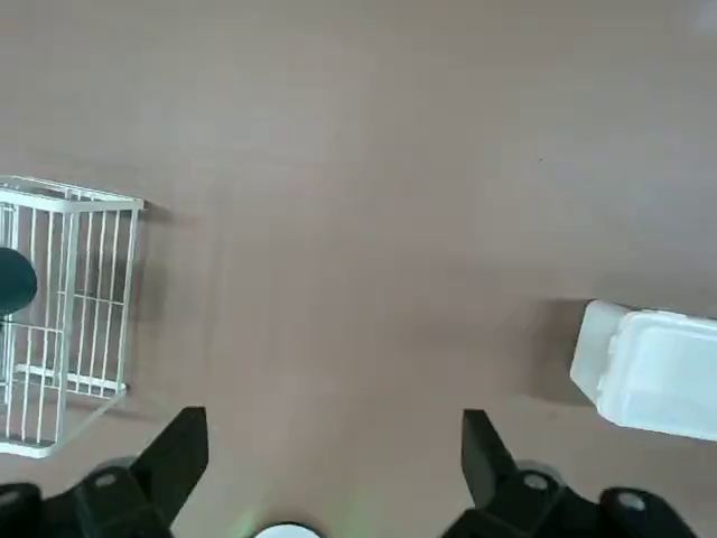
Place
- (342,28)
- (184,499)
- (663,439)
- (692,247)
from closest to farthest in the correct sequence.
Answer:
1. (184,499)
2. (342,28)
3. (692,247)
4. (663,439)

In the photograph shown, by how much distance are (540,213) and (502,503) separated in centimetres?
60.5

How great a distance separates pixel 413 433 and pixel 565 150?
483 mm

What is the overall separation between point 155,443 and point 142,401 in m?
0.674

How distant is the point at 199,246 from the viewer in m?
0.652

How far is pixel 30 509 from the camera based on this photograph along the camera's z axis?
0.307 ft

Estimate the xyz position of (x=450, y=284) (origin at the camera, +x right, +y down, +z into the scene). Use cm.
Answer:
(13.5, 1.3, 65.1)

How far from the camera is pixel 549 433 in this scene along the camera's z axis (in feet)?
2.256

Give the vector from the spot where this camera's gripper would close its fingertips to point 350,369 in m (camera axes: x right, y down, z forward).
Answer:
(-0.008, 0.096, 0.523)

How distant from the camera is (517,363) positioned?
670mm

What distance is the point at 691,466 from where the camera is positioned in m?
0.691

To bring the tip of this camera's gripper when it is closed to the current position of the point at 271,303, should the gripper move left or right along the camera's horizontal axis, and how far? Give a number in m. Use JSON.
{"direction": "left", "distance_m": 0.127}

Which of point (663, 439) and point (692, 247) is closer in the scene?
point (692, 247)

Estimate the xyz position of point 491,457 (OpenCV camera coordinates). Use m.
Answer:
(0.032, 0.045, 0.106)

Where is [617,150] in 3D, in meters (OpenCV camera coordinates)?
(0.365, -0.177, 0.611)

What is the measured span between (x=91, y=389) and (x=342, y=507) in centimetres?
45.2

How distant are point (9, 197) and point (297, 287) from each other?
36.0 centimetres

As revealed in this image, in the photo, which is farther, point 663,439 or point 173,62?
point 663,439

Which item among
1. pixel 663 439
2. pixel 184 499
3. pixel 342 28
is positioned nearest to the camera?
pixel 184 499

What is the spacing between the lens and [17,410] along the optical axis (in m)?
0.704

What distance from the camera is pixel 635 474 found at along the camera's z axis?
2.283 ft

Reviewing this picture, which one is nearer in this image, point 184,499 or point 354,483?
point 184,499

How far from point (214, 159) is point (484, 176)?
391 mm

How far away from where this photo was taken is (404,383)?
0.680 meters

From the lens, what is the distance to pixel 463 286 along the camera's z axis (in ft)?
2.137

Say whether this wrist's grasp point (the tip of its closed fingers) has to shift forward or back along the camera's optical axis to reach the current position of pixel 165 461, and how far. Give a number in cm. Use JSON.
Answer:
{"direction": "back", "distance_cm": 4.4}

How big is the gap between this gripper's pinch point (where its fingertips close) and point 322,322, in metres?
0.514
